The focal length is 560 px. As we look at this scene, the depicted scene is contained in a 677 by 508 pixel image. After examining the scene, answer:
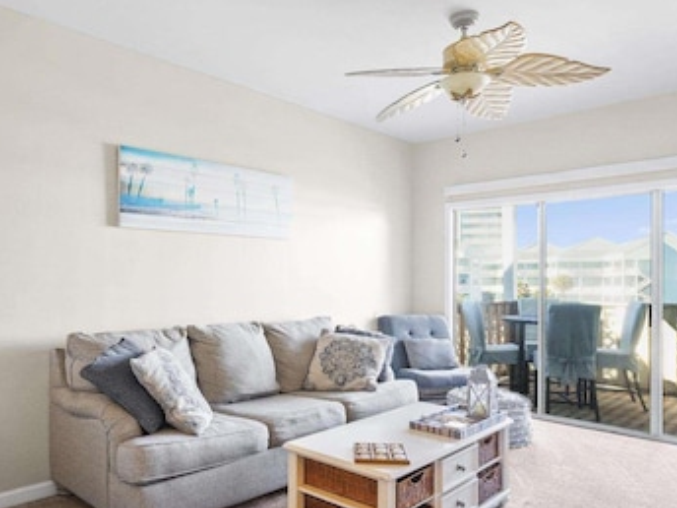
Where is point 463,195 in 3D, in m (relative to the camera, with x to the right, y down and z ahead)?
(1.13, -0.53, 5.30)

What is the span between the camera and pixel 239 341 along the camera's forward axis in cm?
349

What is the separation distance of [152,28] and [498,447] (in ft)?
9.58

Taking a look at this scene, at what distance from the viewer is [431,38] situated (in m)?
3.27

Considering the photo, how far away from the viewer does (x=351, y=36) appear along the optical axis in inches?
127

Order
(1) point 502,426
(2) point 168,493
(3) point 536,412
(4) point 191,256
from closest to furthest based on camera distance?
(2) point 168,493 < (1) point 502,426 < (4) point 191,256 < (3) point 536,412

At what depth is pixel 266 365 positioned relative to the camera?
359 cm

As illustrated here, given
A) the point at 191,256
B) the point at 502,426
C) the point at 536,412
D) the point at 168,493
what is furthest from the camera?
the point at 536,412

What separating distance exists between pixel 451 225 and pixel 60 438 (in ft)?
12.6

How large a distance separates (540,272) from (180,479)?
11.5 ft

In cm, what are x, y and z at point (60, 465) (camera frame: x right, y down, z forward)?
(-148, 112, 282)

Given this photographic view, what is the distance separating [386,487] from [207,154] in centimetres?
249

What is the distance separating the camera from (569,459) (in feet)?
12.3

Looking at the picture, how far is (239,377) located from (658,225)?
328 cm

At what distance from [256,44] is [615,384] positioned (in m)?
3.68

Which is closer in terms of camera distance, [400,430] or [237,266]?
[400,430]

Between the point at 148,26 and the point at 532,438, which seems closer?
the point at 148,26

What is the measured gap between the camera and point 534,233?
4.92 meters

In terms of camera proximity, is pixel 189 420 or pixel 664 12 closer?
pixel 189 420

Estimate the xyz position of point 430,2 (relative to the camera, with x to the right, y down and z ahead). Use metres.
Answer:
(0.44, -1.24, 2.86)

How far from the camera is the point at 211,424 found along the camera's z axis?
9.02ft

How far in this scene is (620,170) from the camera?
14.6 ft

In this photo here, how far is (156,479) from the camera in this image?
2.37 m
